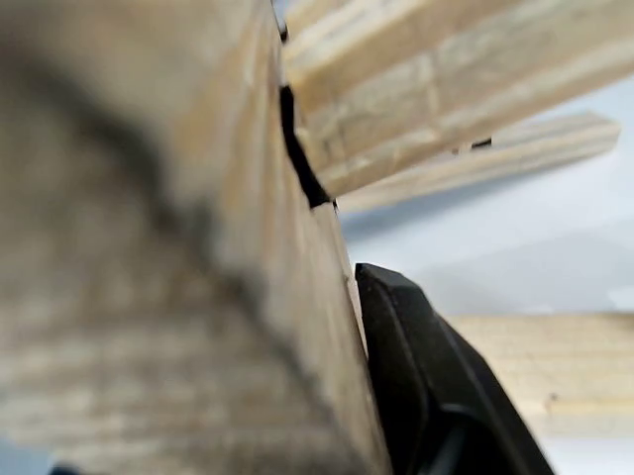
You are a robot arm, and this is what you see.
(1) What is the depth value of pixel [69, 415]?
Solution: 49 millimeters.
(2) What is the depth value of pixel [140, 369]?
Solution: 45 millimeters.
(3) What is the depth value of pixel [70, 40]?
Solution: 32 millimeters.
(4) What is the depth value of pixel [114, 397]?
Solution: 47 millimeters.
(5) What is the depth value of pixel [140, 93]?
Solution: 35 millimeters.
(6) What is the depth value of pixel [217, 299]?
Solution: 41 millimeters.
